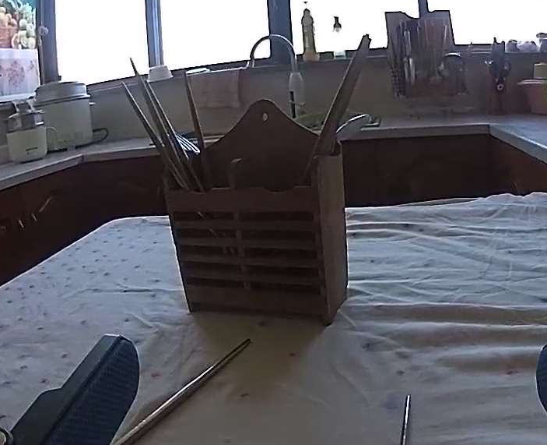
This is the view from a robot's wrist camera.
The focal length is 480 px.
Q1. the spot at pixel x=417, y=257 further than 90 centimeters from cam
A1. no

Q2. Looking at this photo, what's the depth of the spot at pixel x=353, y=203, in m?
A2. roughly 1.500 meters

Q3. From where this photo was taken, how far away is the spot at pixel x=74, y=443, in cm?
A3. roughly 8.1 centimeters

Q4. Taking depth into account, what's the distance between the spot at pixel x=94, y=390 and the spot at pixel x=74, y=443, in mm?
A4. roughly 13 millimeters

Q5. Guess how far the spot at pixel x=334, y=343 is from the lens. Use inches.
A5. roughly 14.1 inches

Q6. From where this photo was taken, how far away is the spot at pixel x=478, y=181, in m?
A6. roughly 1.382 meters

